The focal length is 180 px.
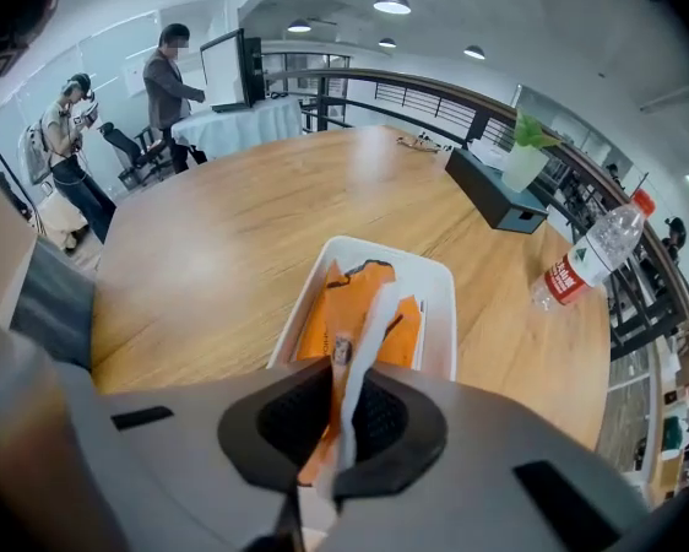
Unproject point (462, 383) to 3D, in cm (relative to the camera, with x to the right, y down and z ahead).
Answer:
(12.6, 11.6, 16.4)

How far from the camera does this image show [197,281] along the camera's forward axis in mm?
204

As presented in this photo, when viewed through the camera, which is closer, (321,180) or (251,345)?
(251,345)

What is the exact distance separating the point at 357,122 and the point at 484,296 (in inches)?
349.48

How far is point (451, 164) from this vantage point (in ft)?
1.34

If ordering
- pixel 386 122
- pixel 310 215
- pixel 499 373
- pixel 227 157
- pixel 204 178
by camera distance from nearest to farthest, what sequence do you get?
1. pixel 499 373
2. pixel 310 215
3. pixel 204 178
4. pixel 227 157
5. pixel 386 122

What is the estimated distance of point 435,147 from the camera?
0.54 metres

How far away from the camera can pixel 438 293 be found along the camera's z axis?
6.75 inches

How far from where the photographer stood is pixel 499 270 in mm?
254

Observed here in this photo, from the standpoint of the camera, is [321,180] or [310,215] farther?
[321,180]

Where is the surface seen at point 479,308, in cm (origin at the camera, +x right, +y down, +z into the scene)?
(18.1, 4.5, 21.4)

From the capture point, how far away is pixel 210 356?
0.524 ft

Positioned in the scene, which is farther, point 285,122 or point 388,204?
point 285,122

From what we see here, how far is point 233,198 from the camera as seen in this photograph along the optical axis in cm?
30.1

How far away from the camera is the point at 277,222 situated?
27.1 centimetres

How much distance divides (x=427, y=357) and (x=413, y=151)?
0.60 m

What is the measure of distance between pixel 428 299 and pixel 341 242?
110 millimetres

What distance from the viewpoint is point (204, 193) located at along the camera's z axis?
12.16 inches

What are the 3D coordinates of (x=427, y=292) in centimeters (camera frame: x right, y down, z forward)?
(8.8, 1.8, 18.6)

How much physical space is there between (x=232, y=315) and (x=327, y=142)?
53.0 cm

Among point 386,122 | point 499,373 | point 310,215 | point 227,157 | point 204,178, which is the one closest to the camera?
point 499,373

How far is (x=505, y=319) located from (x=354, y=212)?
281 mm

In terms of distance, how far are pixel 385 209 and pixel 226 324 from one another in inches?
11.60
